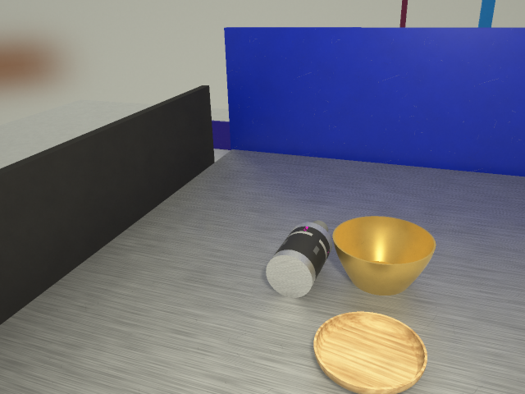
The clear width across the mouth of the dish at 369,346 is 11.9 centimeters.
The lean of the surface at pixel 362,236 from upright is 23 degrees.
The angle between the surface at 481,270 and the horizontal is 0 degrees.
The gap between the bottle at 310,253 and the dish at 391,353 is 6.1 centimeters.
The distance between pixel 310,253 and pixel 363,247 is 12.0 centimeters.
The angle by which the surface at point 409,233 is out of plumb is 18 degrees.
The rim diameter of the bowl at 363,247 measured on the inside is 13.5 centimeters.
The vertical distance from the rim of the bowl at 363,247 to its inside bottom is 6.3 centimeters.
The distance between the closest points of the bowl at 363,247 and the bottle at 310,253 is 1.2 centimeters.
